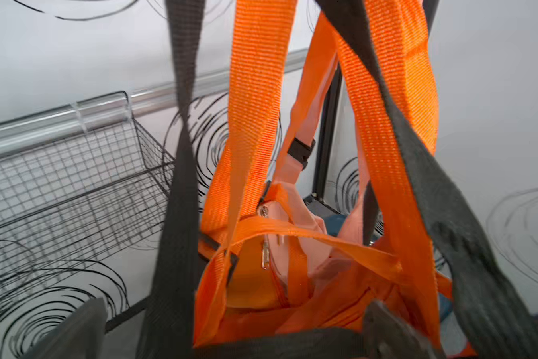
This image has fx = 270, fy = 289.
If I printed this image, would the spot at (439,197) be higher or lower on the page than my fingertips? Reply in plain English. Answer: In the image, the spot at (439,197) appears higher than the fingertips.
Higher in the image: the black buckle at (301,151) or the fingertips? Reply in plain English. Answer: In the image, the black buckle at (301,151) appears higher than the fingertips.
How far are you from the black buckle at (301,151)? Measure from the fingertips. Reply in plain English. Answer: 11.1 inches.
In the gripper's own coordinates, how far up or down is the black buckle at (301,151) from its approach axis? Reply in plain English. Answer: Move the gripper 2.6 inches down.
